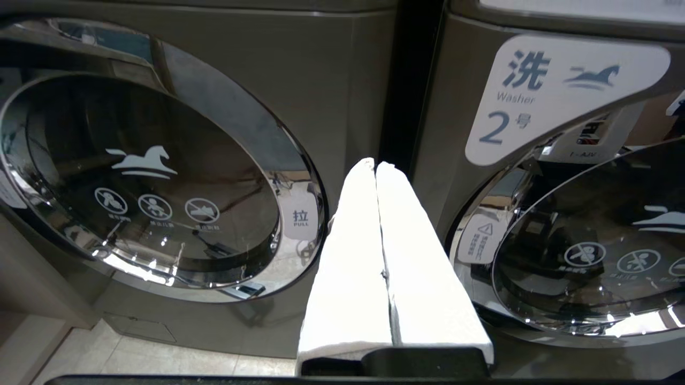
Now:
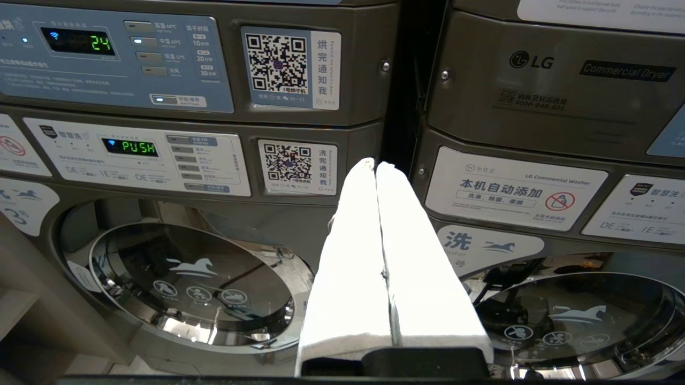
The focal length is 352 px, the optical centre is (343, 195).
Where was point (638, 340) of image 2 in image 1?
out of view
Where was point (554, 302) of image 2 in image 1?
[644, 200]
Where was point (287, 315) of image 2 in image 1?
[272, 243]
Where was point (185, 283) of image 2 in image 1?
[136, 190]
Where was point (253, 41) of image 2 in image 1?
out of view
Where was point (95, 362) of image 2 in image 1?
[48, 325]
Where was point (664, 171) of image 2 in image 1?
out of view
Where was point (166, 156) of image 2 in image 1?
out of view
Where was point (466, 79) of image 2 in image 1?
out of view
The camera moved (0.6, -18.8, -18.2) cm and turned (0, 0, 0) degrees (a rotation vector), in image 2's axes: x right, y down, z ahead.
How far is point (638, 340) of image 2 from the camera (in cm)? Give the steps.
Match in image 1: out of view, so can't triangulate
Depth by eye: about 68.8 cm
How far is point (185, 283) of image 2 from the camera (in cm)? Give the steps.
Match in image 1: (136, 190)
Lens distortion: small
Corrected for the turn = (136, 190) rotated by (0, 0, 0) degrees = (136, 190)
Disparity in y = 190 - 283 = -93 px
Pixels from centre = 190 - 195 = -5 px
Depth = (focal length * move down - pixels from centre * move ahead) / disparity = (352 * (-18.8) - (-5) * (-18.2)) / (-93) = (-6617.6 - 91) / (-93) = -6708.6 / (-93) = 72.1 cm
